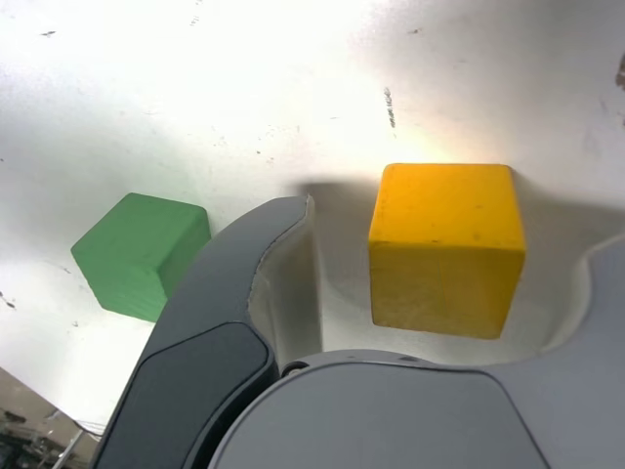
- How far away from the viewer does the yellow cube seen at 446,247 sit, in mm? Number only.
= 100
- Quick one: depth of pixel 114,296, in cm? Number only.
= 16.5
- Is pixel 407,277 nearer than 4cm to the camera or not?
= Nope
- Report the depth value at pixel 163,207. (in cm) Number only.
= 17.1
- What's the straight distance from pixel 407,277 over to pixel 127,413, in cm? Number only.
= 7.5
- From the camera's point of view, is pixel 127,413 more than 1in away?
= Yep
